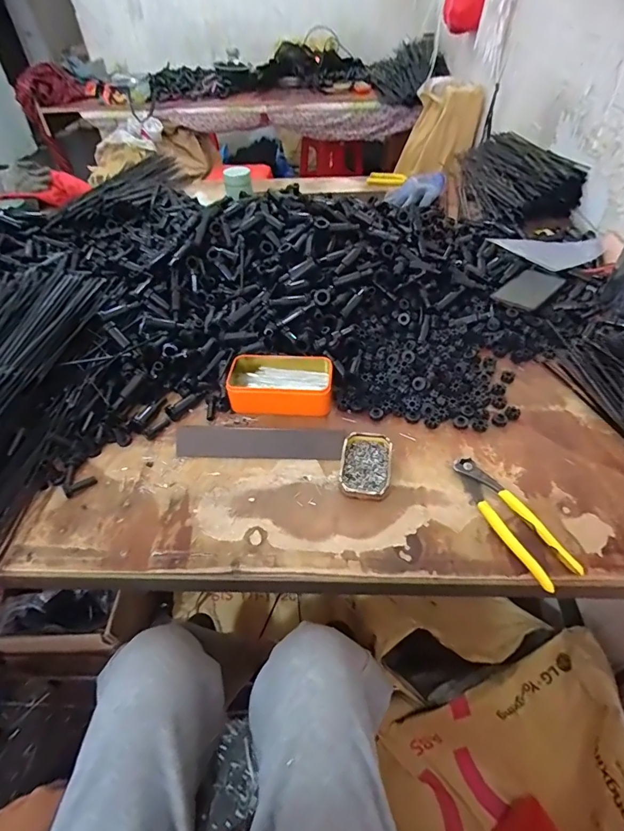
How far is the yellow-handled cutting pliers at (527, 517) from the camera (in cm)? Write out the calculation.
Opposite edges: (467, 458), (576, 575)
Real size across the line of sight ≈ 17.9 cm
Size in the image = √((576 − 467)² + (575 − 458)²) = 160 px
Focal length ≈ 420 px
Depth = focal length × real size ÷ size in the image = 420 × 17.9 ÷ 160 = 47.0 cm
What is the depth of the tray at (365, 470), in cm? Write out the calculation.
Opposite edges: (365, 433), (365, 498)
Real size across the line of sight ≈ 8.2 cm
Size in the image = 498 − 433 = 65 px
Depth = focal length × real size ÷ size in the image = 420 × 8.2 ÷ 65 = 53.0 cm
